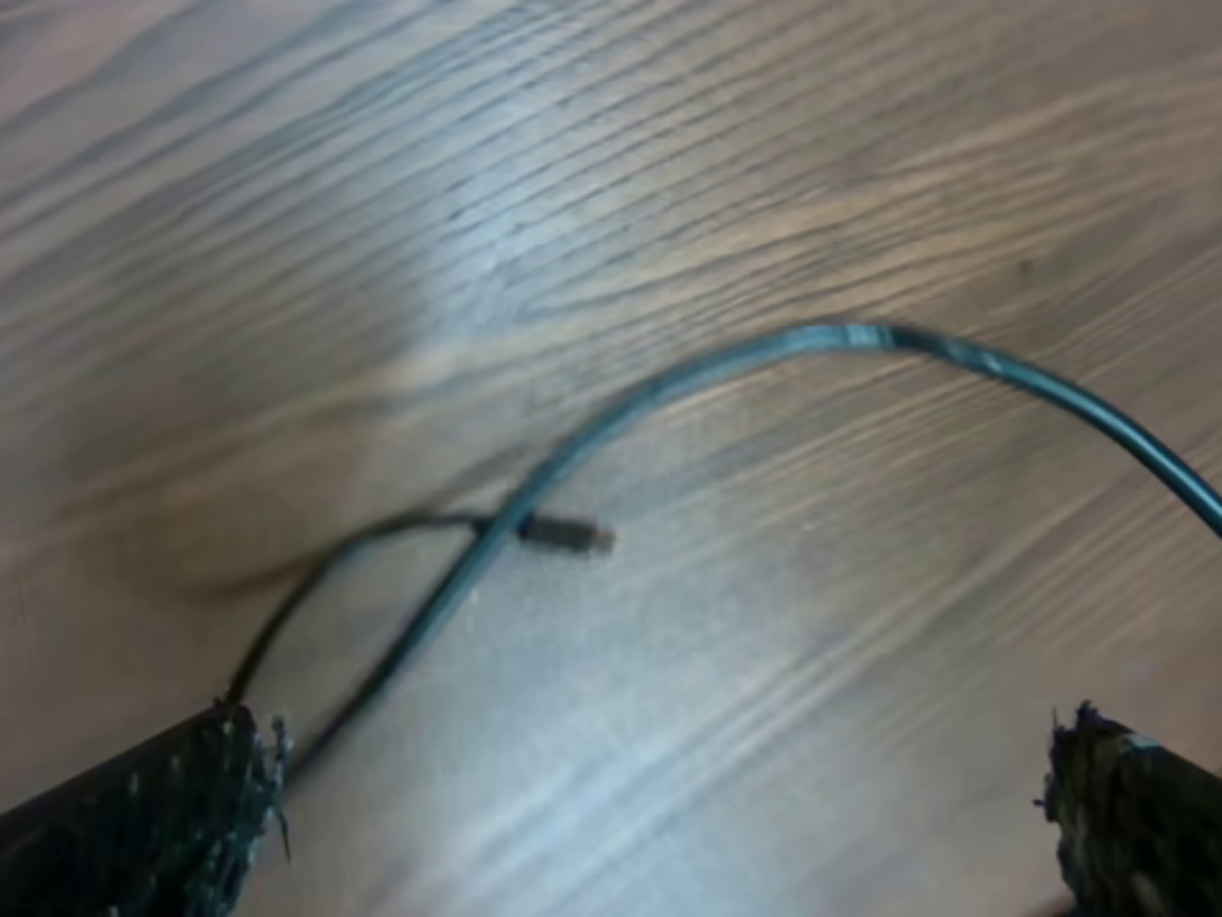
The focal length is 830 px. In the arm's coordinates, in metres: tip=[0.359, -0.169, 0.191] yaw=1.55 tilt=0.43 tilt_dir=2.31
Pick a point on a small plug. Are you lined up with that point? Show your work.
Small plug: at (576, 538)
Where the gripper would land: (486, 466)
Offset right in the image: about 0.031 m
Offset up in the image: about -0.027 m
Image right, in the arm's axes = (cos(yaw), sin(yaw)) = (cos(1.55), sin(1.55)) = (0.021, 1.000)
Image up, in the arm's axes = (-sin(yaw), cos(yaw)) = (-1.000, 0.021)
Move = offset right * image right + offset up * image up = 0.031 * (0.021, 1.000) + (-0.027) * (-1.000, 0.021) = (0.028, 0.030) m
Target = tip + move = (0.359, -0.169) + (0.028, 0.030) = (0.387, -0.139) m
Distance to move = sqrt(0.028^2 + 0.030^2) = 0.041 m
Lined up (within 0.02 m)? 0.041 >= 0.02, so no
